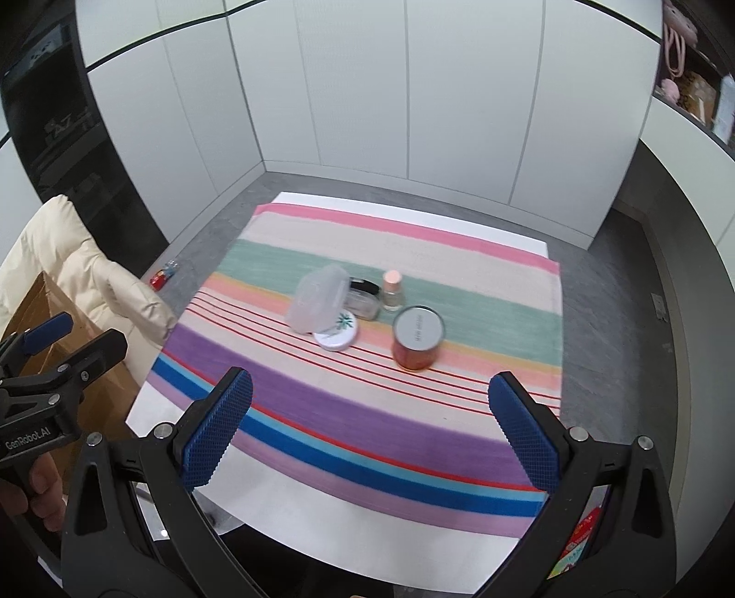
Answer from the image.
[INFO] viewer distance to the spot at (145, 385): 320 millimeters
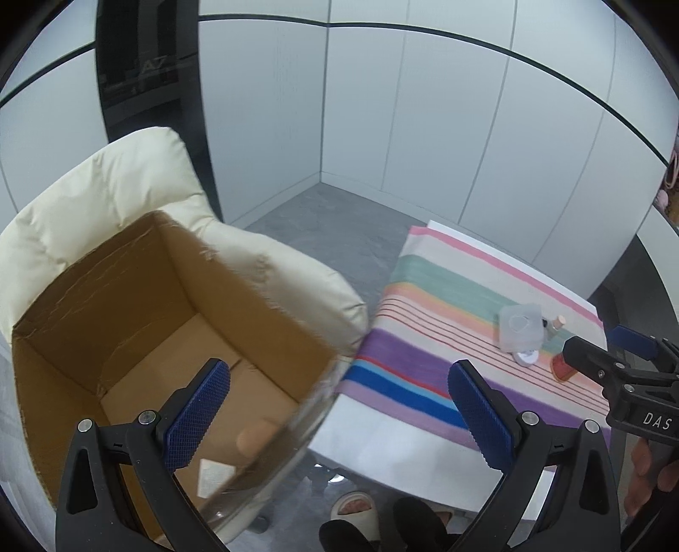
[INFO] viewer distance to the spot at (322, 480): 572 millimeters
